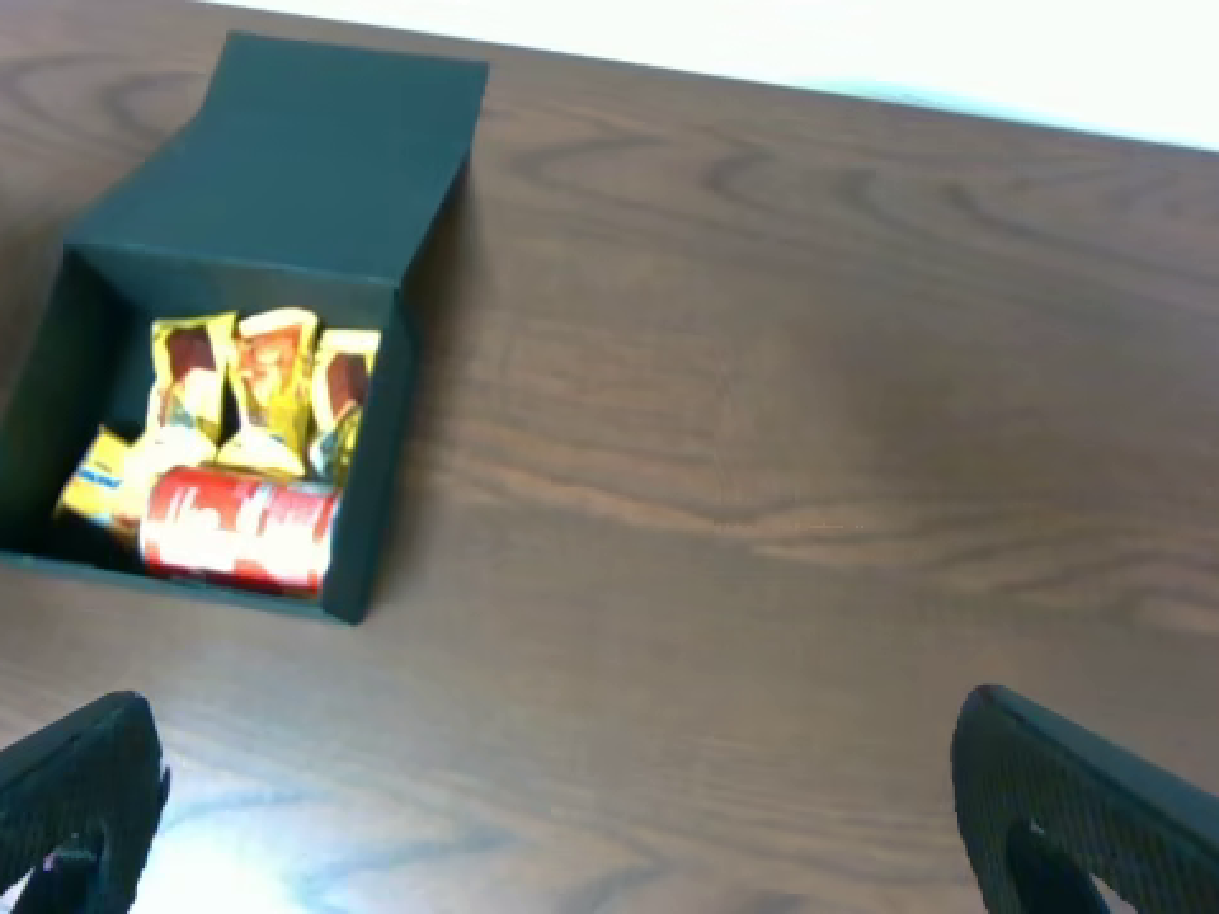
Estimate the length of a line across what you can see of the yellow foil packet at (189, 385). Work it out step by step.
True size ~ 4.0 cm
Endpoints: (157, 382), (222, 389)
Size in the image = sqrt((222 - 157)**2 + (389 - 382)**2) = 65 px
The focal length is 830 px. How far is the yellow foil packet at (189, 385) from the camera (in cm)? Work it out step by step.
Distance from the camera = focal length * true size / size in the image = 830 * 4.0 / 65 = 51.1 cm
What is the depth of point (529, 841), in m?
0.441
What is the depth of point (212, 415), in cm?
48.0
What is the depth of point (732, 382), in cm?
52.5
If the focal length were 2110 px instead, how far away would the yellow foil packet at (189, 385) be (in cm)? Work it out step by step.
Distance from the camera = focal length * true size / size in the image = 2110 * 4.0 / 65 = 129.8 cm
